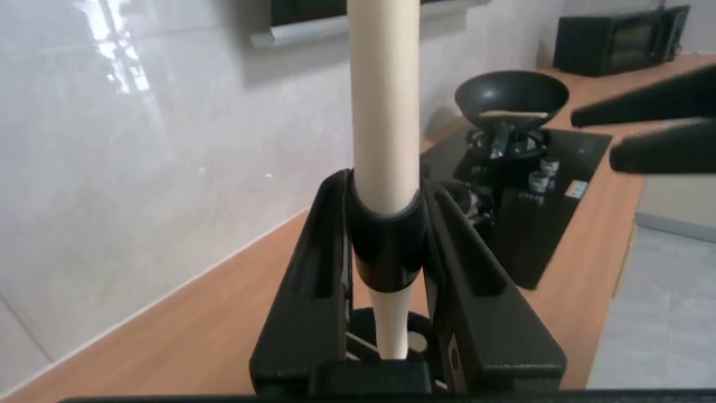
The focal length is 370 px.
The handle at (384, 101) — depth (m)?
The depth is 0.074 meters.
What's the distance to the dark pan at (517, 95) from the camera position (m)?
0.977 meters or so.
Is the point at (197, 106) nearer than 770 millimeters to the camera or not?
Yes.
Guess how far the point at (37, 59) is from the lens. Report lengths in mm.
427 millimeters from the camera.
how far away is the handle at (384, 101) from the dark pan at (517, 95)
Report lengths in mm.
It's about 1035 millimeters.
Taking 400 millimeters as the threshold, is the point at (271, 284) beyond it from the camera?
Yes.
